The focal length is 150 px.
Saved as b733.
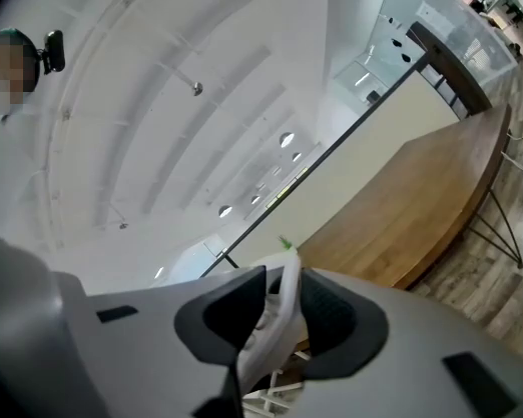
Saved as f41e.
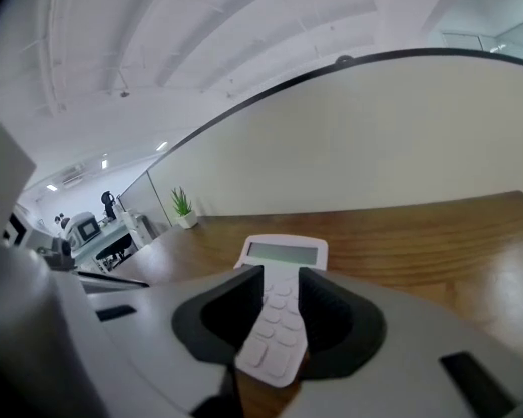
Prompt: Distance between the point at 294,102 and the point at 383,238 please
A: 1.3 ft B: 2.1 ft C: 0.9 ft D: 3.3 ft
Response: C

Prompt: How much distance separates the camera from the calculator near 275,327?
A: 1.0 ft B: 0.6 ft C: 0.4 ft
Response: C

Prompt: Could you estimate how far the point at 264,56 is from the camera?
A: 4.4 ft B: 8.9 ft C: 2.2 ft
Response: B

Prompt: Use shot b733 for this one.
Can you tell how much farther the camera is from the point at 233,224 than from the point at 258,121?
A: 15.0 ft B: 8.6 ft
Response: B

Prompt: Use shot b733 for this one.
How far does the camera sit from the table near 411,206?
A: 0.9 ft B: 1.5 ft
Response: A

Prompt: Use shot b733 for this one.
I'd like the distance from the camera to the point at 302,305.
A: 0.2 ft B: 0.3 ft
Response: B

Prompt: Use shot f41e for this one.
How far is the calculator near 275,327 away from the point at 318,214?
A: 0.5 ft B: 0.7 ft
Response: B

